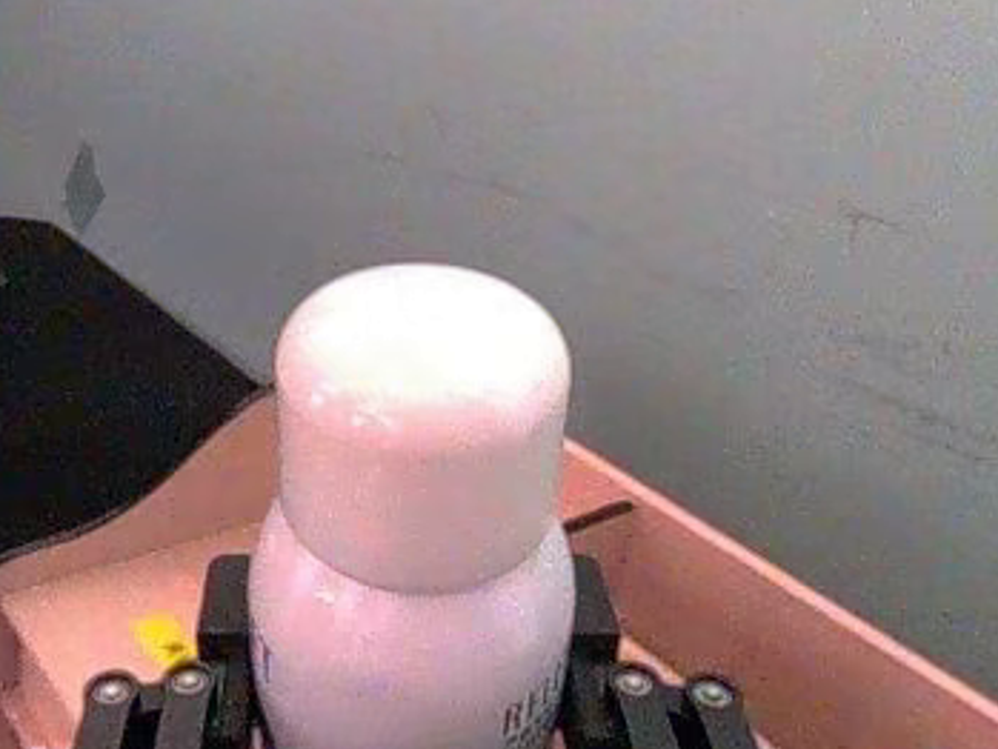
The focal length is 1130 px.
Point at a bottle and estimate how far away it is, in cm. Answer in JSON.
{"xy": [410, 570], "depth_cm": 12.3}
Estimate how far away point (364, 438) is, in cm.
11.8
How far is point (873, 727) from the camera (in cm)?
30.4
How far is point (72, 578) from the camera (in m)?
0.374
